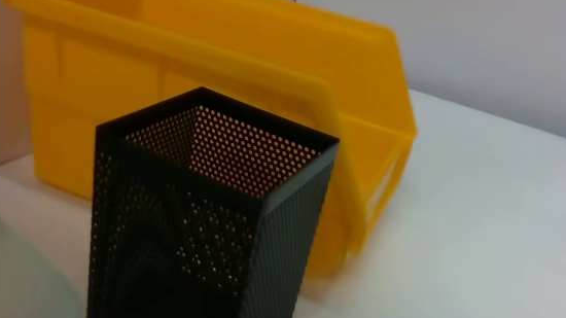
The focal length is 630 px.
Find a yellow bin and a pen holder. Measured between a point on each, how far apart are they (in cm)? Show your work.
Yellow bin: at (114, 45), depth ~ 31.9 cm
Pen holder: at (211, 184), depth ~ 21.2 cm
Difference in the image plane ~ 9.7 cm
Depth difference = 31.9 - 21.2 = 10.7 cm
Total distance = sqrt(difference in the image plane**2 + depth difference**2) = sqrt(9.7**2 + 10.7**2) = 14.4 cm
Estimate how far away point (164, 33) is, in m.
0.305
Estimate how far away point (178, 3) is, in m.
0.425
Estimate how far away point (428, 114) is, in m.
0.642
